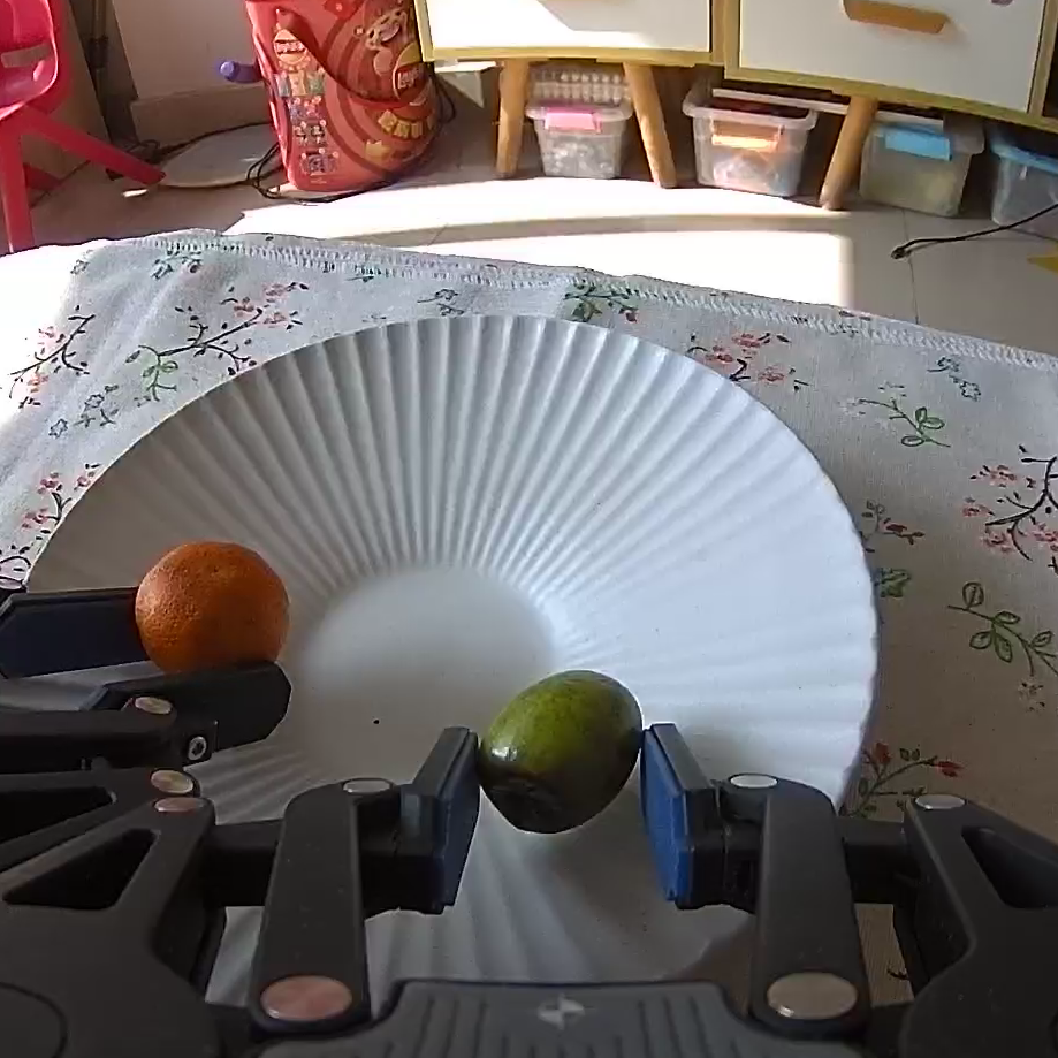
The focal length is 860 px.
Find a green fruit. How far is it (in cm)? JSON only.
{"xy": [562, 748], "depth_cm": 13.7}
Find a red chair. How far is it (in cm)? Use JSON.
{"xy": [1, 78], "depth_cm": 109.5}
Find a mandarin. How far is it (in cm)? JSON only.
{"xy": [211, 604], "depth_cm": 17.7}
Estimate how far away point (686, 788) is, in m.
0.11
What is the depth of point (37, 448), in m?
0.30
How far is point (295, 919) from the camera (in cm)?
6.7
